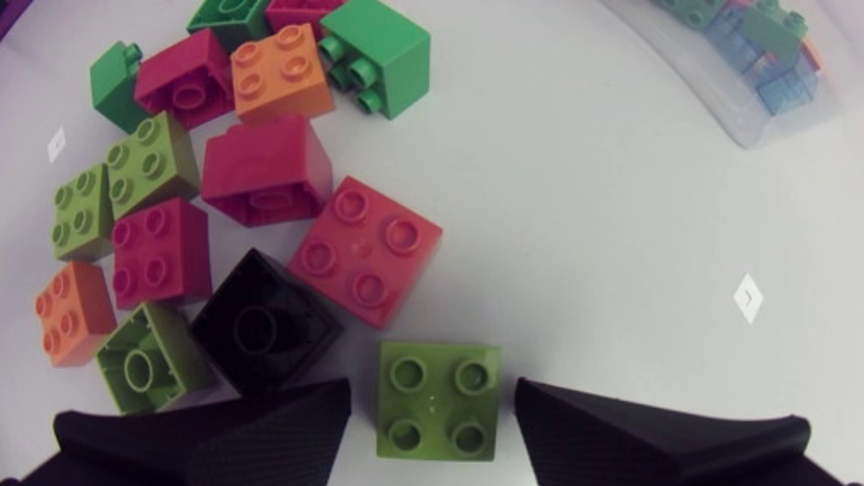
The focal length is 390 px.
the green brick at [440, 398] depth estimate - 10 cm
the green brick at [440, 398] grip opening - 3 cm
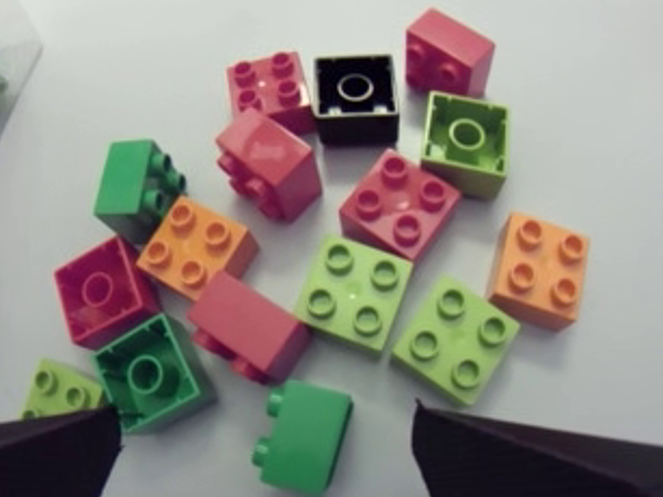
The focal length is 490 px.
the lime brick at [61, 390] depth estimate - 17 cm
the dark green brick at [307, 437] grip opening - 2 cm
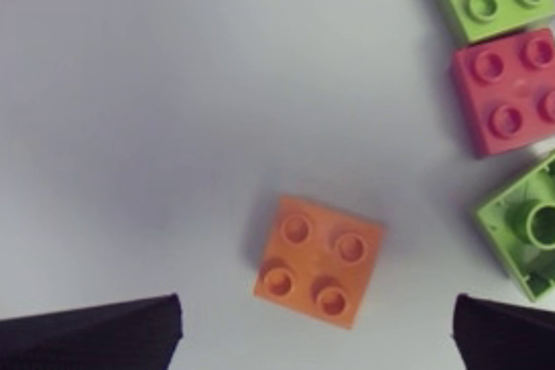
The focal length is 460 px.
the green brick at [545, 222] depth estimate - 12 cm
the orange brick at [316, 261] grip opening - 3 cm
